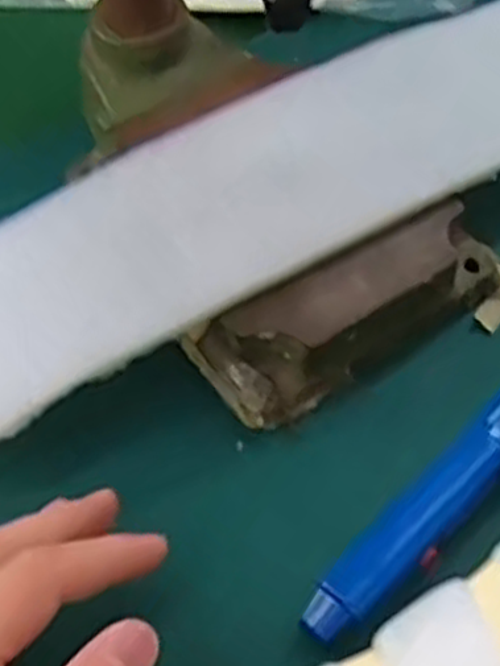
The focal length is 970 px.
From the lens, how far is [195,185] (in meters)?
0.39

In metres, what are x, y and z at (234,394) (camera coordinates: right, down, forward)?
(-0.006, 0.023, 0.368)

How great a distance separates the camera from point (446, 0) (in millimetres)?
485

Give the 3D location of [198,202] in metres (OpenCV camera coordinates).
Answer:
(-0.021, -0.052, 0.382)

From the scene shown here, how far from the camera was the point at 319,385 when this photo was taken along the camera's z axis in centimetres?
37.3

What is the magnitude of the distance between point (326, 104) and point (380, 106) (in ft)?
0.07

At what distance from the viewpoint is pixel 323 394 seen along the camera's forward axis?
0.38m

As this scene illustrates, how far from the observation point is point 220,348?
370 mm

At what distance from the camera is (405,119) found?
1.325 ft

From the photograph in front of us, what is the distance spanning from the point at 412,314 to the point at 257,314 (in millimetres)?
62

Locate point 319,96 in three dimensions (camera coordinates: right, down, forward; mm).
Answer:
(29, -98, 401)

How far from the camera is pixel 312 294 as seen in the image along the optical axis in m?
0.37

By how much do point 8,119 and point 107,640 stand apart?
1.734 feet

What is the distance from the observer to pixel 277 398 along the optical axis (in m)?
0.37

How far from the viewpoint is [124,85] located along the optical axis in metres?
0.42
